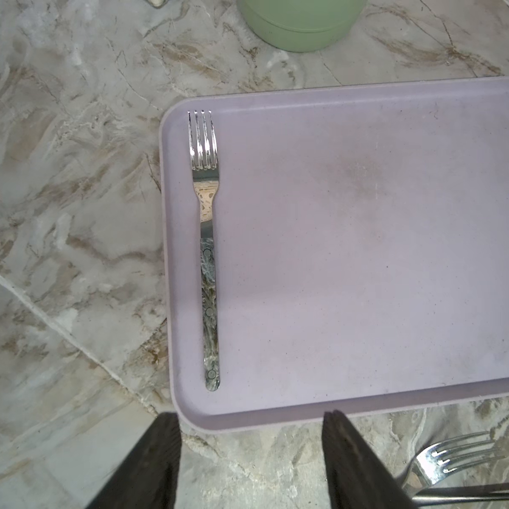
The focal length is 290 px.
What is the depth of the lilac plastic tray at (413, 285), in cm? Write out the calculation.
Actual size ~ 27.3 cm
Edge pixels: (363, 86), (402, 409)
Apparent size = sqrt((402 - 363)**2 + (409 - 86)**2) = 325 px
Depth = focal length * actual size / apparent size = 290 * 27.3 / 325 = 24.4 cm
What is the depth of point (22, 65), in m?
0.270
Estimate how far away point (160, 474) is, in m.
0.077
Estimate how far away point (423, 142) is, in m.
0.273
